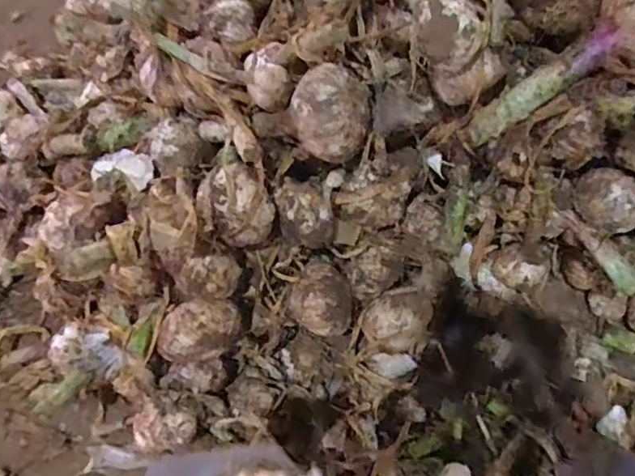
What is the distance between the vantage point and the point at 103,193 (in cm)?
37.6

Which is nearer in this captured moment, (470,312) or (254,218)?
(254,218)

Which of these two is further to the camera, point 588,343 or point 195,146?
point 588,343

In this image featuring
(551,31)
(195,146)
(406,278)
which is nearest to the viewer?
(551,31)

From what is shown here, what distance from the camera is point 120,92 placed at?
49.1 centimetres

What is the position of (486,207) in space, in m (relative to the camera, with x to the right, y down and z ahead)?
(0.138, -0.025, 0.454)

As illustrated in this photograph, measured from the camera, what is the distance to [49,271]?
1.549ft

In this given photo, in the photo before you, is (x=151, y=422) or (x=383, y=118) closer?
(x=383, y=118)

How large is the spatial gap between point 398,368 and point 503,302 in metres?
0.11

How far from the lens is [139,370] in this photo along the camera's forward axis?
43.3 centimetres

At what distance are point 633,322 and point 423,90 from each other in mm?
276

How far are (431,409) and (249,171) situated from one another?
25.0cm

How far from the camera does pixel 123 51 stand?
0.49m

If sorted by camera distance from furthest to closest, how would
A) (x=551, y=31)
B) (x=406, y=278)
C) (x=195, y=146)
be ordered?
(x=406, y=278)
(x=195, y=146)
(x=551, y=31)

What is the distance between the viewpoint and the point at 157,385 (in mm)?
440

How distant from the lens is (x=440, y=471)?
0.46m

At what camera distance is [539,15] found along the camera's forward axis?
0.35m

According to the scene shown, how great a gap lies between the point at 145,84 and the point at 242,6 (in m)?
0.10

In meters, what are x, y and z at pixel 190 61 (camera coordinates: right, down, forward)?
(-0.086, -0.120, 0.391)

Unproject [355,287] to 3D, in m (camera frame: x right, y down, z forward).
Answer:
(0.030, 0.039, 0.437)

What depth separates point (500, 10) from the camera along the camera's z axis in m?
0.35

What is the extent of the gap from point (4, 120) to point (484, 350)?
47.4 centimetres

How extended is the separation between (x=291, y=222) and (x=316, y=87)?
93 mm
